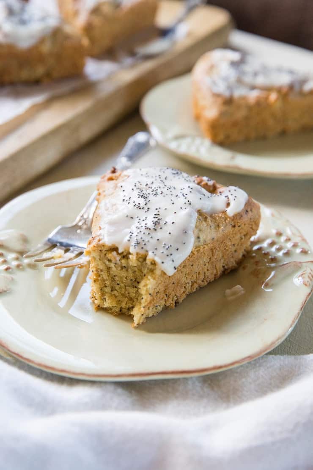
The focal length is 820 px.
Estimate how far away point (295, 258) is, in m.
0.465
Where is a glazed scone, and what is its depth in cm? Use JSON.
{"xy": [163, 238], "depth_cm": 42.6}
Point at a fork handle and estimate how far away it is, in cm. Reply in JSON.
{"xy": [121, 164], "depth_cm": 55.7}
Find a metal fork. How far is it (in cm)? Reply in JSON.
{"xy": [80, 229], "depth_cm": 47.8}
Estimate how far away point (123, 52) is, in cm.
70.8
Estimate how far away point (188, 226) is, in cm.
43.4
